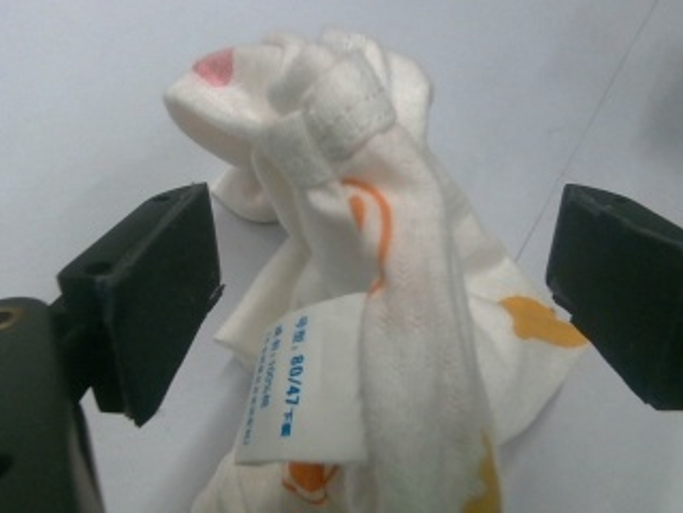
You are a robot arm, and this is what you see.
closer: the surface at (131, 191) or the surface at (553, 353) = surface at (553, 353)
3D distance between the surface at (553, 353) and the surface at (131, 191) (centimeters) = 15.0
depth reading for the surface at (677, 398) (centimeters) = 7.6
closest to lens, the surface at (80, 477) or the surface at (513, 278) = surface at (80, 477)
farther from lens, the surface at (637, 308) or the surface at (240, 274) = surface at (240, 274)
